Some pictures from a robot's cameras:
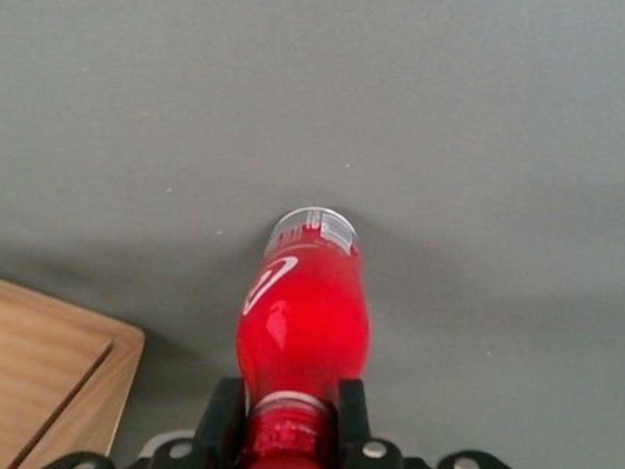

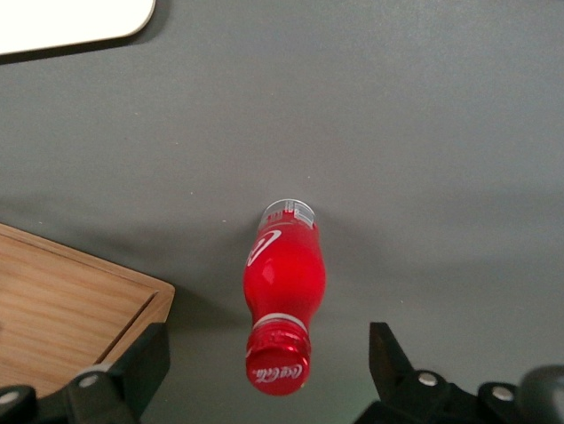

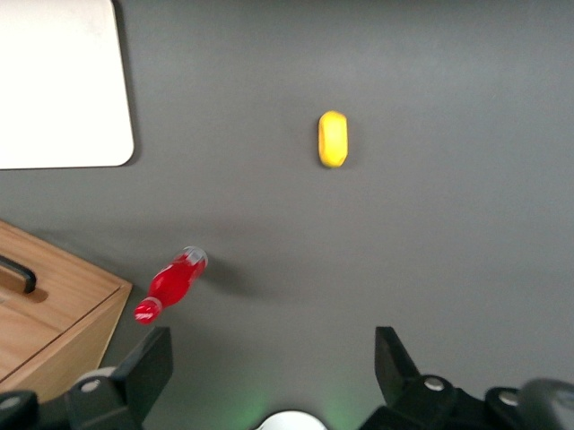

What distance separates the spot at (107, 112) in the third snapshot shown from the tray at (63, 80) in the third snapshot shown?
Approximately 82 millimeters.
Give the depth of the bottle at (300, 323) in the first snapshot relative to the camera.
Approximately 184 millimeters.
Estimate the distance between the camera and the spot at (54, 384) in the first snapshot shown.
Approximately 262 millimeters.
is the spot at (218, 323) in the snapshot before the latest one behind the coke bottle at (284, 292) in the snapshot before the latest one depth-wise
Yes.
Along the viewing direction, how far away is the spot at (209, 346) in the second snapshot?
Approximately 353 millimeters.
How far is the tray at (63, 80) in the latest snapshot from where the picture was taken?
Approximately 540 millimeters.
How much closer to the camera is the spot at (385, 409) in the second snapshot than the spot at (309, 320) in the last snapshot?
558 millimeters.
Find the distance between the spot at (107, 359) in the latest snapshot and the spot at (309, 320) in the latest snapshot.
Approximately 412 millimeters.
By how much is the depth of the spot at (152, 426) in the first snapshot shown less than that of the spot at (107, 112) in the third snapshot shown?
185 millimeters.
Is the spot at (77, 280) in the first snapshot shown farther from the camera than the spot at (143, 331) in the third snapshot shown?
No.
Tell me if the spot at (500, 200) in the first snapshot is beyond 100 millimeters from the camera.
Yes.
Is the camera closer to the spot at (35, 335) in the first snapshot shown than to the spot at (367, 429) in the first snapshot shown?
No.
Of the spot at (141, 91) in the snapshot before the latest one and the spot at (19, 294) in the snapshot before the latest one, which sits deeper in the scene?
The spot at (141, 91) in the snapshot before the latest one.
